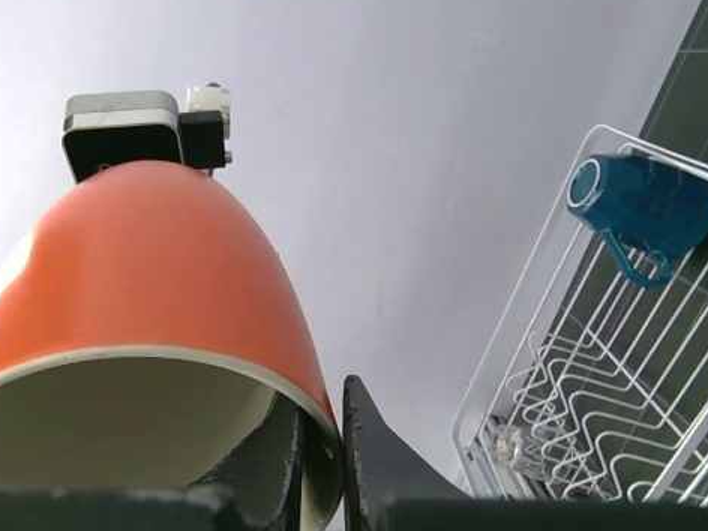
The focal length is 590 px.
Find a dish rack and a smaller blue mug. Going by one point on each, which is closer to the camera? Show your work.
Dish rack: at (615, 390), depth: about 63.0 cm
Smaller blue mug: at (645, 204), depth: about 52.0 cm
Comparison: 52.0 < 63.0
Closer: smaller blue mug
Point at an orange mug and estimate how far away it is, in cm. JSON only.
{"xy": [138, 335], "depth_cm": 9.7}
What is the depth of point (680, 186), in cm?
51.9
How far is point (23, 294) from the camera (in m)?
0.110
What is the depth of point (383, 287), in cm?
80.8
